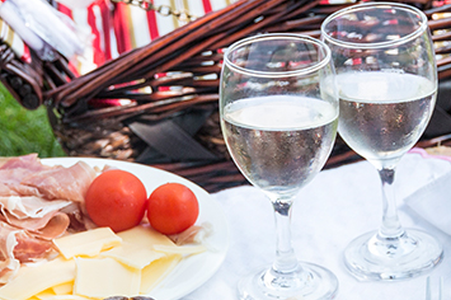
the stemmed wine glass at pixel (384, 120) span: 153 mm
